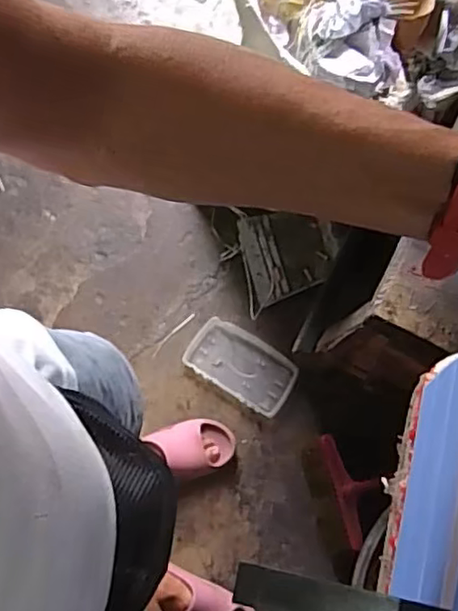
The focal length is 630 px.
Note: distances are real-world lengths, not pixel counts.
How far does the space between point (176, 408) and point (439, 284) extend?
813mm

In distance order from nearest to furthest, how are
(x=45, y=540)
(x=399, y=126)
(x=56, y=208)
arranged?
1. (x=399, y=126)
2. (x=45, y=540)
3. (x=56, y=208)

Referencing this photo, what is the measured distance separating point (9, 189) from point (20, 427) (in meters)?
1.461

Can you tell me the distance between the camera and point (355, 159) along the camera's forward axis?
30.1 cm

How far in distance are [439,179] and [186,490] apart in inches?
47.88

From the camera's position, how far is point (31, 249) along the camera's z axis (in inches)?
63.47

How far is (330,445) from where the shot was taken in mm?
1319

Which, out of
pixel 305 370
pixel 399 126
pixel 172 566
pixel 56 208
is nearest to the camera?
pixel 399 126

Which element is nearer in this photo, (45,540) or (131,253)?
(45,540)

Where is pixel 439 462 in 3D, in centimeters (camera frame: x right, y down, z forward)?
(16.7, 12.5, 49.3)

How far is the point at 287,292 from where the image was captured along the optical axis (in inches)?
59.72

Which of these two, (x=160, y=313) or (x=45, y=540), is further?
(x=160, y=313)

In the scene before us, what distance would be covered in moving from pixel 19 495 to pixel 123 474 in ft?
0.522

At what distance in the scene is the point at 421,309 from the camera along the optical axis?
76.7 cm

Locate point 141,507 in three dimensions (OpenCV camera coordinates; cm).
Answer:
(-6.5, 15.0, 46.9)

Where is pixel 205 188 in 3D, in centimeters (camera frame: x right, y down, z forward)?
(-1.1, -5.8, 31.5)

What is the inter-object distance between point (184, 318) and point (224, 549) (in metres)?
0.532

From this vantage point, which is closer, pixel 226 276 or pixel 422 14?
pixel 422 14

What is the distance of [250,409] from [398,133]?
117.5 cm

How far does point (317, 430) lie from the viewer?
4.730 feet

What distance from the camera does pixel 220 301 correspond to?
5.045 feet

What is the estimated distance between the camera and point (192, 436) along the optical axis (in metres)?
1.407

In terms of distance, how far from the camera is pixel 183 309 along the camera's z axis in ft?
5.040
